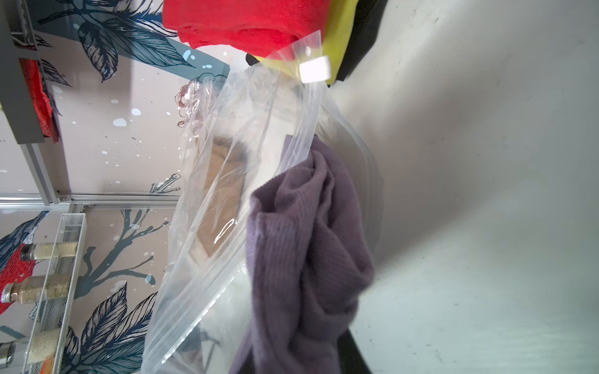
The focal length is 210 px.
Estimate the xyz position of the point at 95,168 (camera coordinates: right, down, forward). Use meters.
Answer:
(-0.693, -0.051, 0.709)

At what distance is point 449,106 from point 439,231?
9.0cm

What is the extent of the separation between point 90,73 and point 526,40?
2.567 ft

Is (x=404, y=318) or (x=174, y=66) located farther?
(x=174, y=66)

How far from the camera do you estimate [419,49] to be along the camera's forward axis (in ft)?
0.588

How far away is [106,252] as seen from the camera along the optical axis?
735 mm

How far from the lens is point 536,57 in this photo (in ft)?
0.412

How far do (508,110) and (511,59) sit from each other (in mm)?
30

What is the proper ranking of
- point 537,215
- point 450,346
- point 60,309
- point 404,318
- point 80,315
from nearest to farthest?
point 537,215 < point 450,346 < point 404,318 < point 60,309 < point 80,315

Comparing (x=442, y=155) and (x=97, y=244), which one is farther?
(x=97, y=244)

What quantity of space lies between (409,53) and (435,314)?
0.203 m

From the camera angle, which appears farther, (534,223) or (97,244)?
(97,244)

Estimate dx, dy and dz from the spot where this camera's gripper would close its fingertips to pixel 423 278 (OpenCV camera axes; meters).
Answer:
(0.099, 0.020, 0.075)

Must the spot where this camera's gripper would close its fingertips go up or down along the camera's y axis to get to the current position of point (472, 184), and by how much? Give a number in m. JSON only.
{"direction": "up", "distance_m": 0.051}

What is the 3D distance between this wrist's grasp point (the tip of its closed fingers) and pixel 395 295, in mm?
132

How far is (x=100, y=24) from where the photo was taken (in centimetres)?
45.8

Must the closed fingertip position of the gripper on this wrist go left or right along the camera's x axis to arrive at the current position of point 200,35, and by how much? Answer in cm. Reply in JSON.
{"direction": "left", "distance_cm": 12.2}

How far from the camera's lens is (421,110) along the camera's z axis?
177mm

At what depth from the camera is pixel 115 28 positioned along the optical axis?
47.2 cm

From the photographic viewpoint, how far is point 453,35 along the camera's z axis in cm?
16.0

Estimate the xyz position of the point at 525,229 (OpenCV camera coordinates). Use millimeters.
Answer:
(136, 25, 126)

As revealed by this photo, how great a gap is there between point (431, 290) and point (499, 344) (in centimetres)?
4.3

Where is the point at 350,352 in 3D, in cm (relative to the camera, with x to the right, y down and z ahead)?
(1.5, 4.7, 6.4)

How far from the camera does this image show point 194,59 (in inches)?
22.25

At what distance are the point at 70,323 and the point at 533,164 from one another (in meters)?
1.015

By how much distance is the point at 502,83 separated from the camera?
137mm

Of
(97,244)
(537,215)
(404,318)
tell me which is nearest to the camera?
(537,215)
